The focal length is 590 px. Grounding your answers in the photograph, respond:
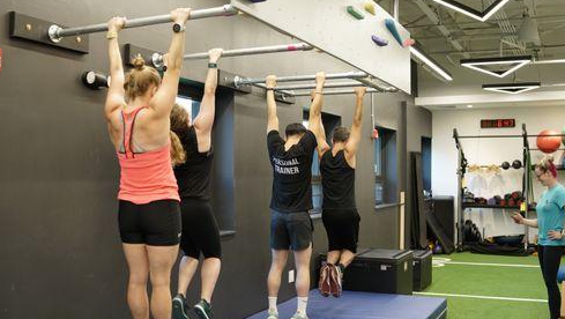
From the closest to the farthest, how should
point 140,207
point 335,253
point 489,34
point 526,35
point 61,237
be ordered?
1. point 140,207
2. point 61,237
3. point 335,253
4. point 526,35
5. point 489,34

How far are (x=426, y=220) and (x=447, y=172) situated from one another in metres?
2.03

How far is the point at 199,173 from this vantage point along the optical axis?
351cm

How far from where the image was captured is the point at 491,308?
263 inches

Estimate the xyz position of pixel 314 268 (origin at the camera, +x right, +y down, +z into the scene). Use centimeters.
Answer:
(36, 122, 667)

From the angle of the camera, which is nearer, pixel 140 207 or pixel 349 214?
pixel 140 207

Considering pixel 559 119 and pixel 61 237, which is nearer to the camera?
pixel 61 237

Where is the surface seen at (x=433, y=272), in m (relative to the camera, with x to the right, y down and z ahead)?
(2.34, 1.74, 9.27)

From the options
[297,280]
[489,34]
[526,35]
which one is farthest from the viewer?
[489,34]

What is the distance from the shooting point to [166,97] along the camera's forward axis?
2658mm

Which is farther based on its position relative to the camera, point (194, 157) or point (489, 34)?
point (489, 34)

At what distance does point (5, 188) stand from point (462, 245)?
10.4 meters

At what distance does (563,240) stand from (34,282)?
4109 millimetres

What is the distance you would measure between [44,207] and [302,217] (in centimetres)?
192

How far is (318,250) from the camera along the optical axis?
22.2ft

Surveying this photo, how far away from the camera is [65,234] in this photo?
331 cm

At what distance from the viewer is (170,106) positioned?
269cm

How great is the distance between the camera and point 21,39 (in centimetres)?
303

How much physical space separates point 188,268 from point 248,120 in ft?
6.34

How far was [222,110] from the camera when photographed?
504 cm

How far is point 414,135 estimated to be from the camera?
11.3 m

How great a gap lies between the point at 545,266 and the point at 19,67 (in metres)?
4.40

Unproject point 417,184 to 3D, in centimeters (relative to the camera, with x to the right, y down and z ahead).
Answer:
(246, 45, 1086)
